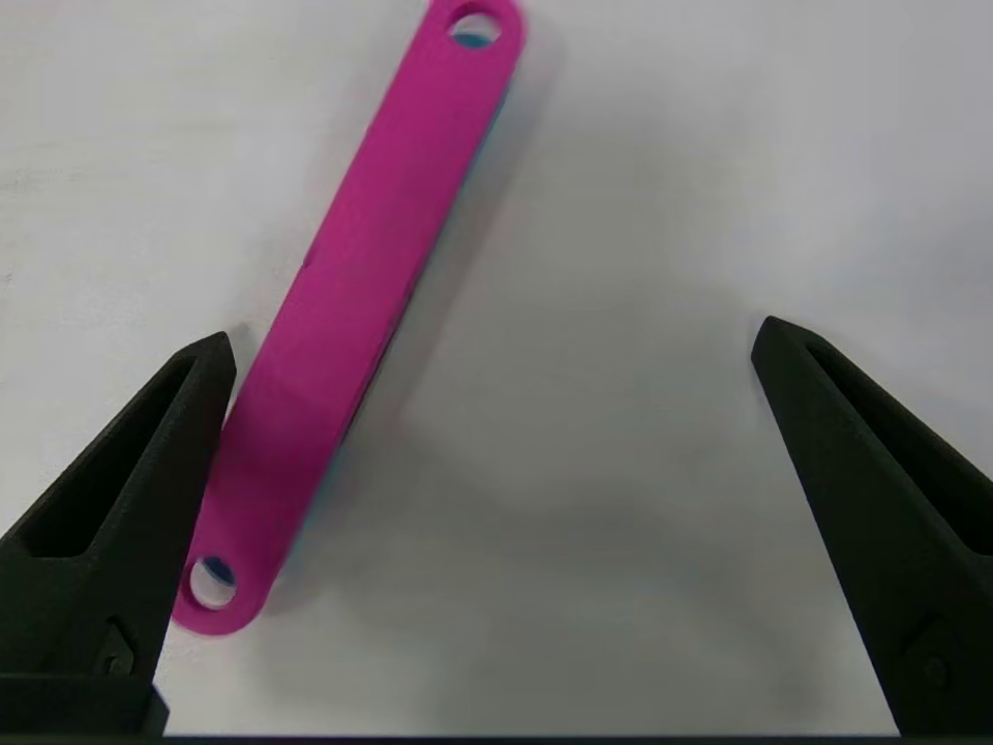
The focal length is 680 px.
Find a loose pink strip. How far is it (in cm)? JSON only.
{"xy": [363, 311], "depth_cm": 11.9}
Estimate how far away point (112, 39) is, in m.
0.146
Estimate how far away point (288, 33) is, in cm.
14.5
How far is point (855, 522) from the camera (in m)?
0.092
